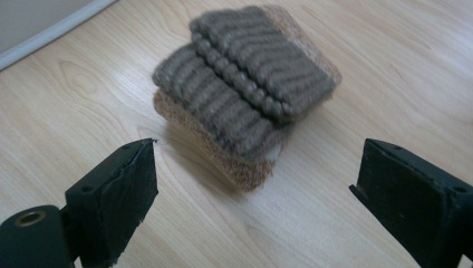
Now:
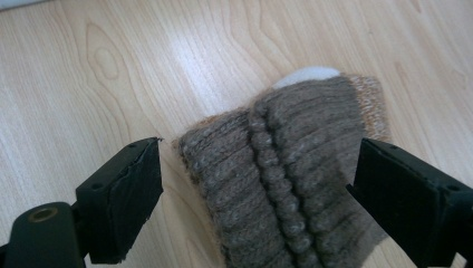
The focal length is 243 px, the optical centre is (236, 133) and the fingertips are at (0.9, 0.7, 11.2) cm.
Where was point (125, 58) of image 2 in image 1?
[97, 75]
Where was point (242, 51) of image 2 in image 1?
[183, 39]
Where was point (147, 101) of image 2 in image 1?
[126, 97]
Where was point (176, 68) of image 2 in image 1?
[139, 68]
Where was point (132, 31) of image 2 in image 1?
[95, 56]
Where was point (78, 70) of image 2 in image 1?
[64, 96]
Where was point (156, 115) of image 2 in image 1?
[136, 104]
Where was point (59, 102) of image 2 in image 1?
[57, 122]
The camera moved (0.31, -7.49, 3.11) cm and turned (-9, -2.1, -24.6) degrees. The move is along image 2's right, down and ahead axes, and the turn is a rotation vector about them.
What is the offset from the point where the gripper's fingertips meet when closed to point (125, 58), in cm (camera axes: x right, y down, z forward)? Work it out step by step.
In image 1: (97, 75)
Lens distortion: small
Without the rotation = (97, 75) rotated by (9, 2.1, 24.6) degrees = (146, -20)
Disparity in y = -20 - 58 = -78 px
Pixels from centre = -20 - 133 = -153 px
Depth = (focal length · move down - pixels from centre · move ahead) / disparity = (243 · (-7.49) - (-153) · 3.11) / (-78) = (-1820.07 - (-475.83)) / (-78) = -1344.24 / (-78) = 17.2 cm
Right of the camera = (x - centre x) · depth / focal length = (125 - 236) · 17.2 / 243 = -7.9 cm
Down from the camera = (y - centre y) · depth / focal length = (58 - 133) · 17.2 / 243 = -5.3 cm
Offset = (right, down, depth) - fingertips = (-7.9, -5.3, 17.2) - (0.9, 0.7, 11.2) = (-8.8, -6.0, 6.0) cm
Between the fingers? no
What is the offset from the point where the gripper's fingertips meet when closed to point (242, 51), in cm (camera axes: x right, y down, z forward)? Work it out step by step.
In image 1: (183, 39)
Lens distortion: small
Without the rotation = (183, 39) rotated by (9, 2.1, 24.6) degrees = (244, -20)
Disparity in y = -20 - 51 = -71 px
Pixels from centre = -20 - 133 = -153 px
Depth = (focal length · move down - pixels from centre · move ahead) / disparity = (243 · (-7.49) - (-153) · 3.11) / (-71) = (-1820.07 - (-475.83)) / (-71) = -1344.24 / (-71) = 18.9 cm
Right of the camera = (x - centre x) · depth / focal length = (242 - 236) · 18.9 / 243 = 0.5 cm
Down from the camera = (y - centre y) · depth / focal length = (51 - 133) · 18.9 / 243 = -6.4 cm
Offset = (right, down, depth) - fingertips = (0.5, -6.4, 18.9) - (0.9, 0.7, 11.2) = (-0.4, -7.1, 7.7) cm
Between the fingers? no
